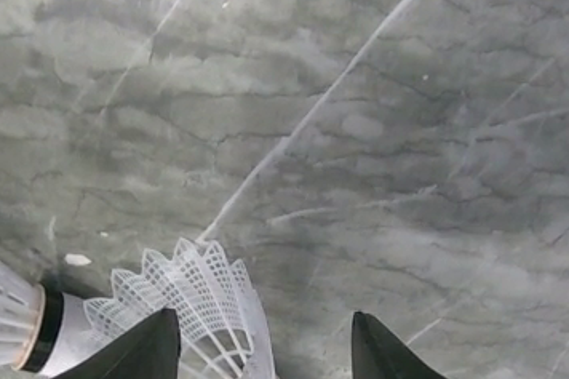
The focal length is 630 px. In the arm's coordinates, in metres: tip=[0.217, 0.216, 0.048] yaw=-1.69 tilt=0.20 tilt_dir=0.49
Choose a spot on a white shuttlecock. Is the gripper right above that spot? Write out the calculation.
White shuttlecock: at (213, 351)
Going straight down, the gripper lands at: (281, 226)
Gap right in the image ≈ -0.024 m
Gap up in the image ≈ -0.054 m
Image right, in the arm's axes = (cos(yaw), sin(yaw)) = (cos(-1.69), sin(-1.69)) = (-0.119, -0.993)
Image up, in the arm's axes = (-sin(yaw), cos(yaw)) = (0.993, -0.119)
Move = gap right × image right + gap up × image up = -0.024 × (-0.119, -0.993) + (-0.054) × (0.993, -0.119) = (-0.051, 0.030) m
New position = tip + move = (0.217, 0.216) + (-0.051, 0.030) = (0.166, 0.246) m
Length of the move = √((-0.051)² + 0.030²) = 0.059 m
Lined up (within 0.02 m)? 0.059 ≥ 0.02, so no
